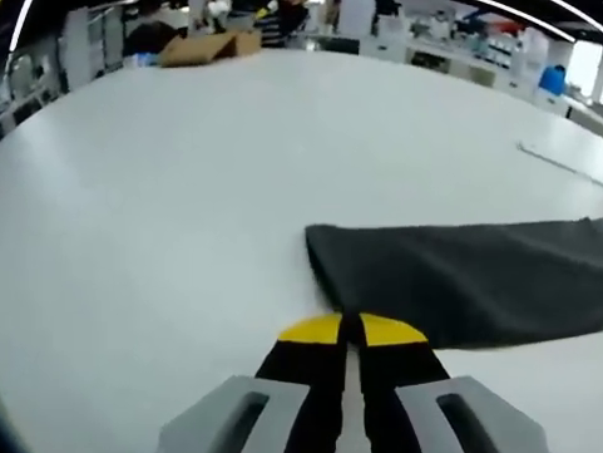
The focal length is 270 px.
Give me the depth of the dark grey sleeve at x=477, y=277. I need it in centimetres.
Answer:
14.8 centimetres.
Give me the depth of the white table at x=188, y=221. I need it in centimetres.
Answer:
20.6 centimetres.
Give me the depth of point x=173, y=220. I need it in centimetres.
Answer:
20.8 centimetres.
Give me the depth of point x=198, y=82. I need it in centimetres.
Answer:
54.4 centimetres.
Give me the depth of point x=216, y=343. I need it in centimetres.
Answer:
13.8 centimetres.
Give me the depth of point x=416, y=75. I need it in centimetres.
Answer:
64.0 centimetres.
